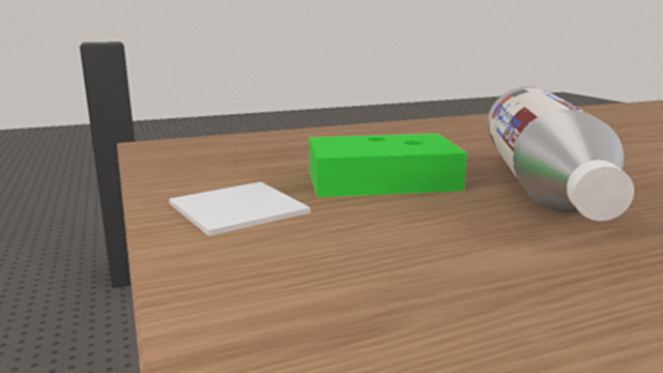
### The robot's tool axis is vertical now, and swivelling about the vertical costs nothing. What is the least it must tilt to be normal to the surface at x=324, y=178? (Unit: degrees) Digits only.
90

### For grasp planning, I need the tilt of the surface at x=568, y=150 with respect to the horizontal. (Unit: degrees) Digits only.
42

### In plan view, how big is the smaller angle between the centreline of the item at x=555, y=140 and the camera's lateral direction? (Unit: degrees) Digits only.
83

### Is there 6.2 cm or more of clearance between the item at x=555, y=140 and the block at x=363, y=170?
No.

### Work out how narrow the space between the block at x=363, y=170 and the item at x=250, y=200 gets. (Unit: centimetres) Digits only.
2.1

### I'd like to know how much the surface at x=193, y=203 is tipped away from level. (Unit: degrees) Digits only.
0

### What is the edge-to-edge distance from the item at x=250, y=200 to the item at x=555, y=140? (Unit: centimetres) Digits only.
13.6

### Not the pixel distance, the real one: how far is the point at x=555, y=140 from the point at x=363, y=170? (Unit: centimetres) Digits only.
12.6

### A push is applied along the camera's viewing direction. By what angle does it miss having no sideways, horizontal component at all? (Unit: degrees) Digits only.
73

